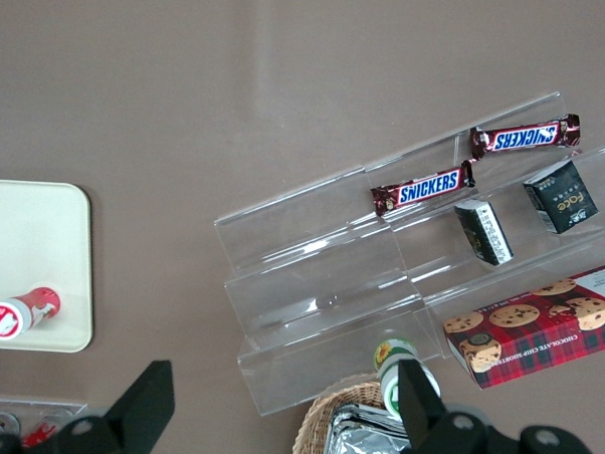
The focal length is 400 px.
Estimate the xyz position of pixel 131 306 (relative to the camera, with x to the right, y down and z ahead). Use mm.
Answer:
(-254, 119, 604)

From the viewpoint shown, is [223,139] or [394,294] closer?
[394,294]

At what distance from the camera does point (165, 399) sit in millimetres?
135

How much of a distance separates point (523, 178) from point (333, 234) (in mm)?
263

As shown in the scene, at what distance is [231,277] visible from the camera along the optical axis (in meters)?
0.589

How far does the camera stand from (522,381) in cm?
59.3

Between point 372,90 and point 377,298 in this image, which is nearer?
point 377,298

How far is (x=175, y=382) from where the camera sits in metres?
0.630

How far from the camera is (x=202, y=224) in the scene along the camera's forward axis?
585 millimetres

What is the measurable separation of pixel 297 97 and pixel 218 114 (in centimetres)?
11.4

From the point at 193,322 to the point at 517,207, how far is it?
1.645 ft

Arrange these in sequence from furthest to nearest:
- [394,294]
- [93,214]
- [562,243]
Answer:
1. [93,214]
2. [562,243]
3. [394,294]

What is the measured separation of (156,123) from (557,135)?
1.753 feet

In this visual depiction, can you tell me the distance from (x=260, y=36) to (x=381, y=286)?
374 millimetres

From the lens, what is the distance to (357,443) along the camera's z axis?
20.91 inches

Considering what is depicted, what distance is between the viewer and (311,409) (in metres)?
0.561

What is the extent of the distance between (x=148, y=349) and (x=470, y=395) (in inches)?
19.42

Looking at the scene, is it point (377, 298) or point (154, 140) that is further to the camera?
point (154, 140)

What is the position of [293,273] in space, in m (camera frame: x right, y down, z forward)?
(-0.012, 0.066, 0.564)

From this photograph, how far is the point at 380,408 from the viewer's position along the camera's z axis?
0.566m

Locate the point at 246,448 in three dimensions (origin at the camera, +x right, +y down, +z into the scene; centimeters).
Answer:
(-8.6, 34.4, 62.4)

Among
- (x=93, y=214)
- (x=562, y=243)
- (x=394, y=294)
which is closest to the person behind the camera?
(x=394, y=294)

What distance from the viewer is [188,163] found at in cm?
57.4
